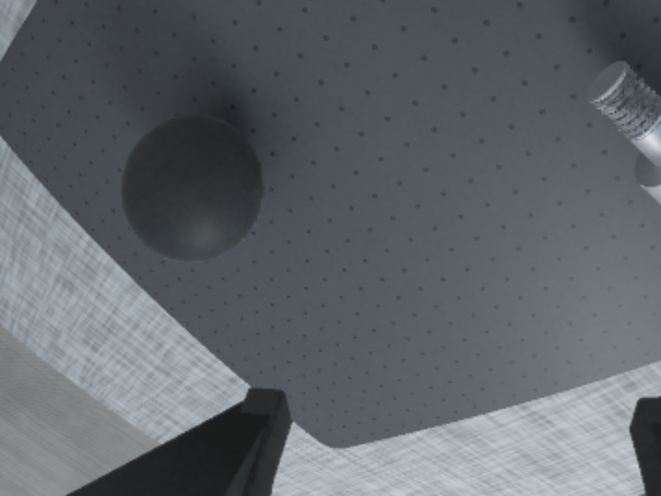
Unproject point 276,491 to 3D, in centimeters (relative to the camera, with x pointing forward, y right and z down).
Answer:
(39.6, -4.5, 17.7)

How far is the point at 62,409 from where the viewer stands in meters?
0.479

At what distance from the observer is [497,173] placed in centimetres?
18.3

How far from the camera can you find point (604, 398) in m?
0.240

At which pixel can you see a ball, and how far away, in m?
[191, 187], 0.168 m

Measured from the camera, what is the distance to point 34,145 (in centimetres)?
24.0

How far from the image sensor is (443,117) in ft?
0.579

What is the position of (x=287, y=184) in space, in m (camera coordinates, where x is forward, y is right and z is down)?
(0.212, -0.016, -0.024)

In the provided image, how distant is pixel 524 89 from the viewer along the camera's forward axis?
0.162m

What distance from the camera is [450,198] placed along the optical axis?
0.640ft

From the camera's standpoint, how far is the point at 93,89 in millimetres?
210
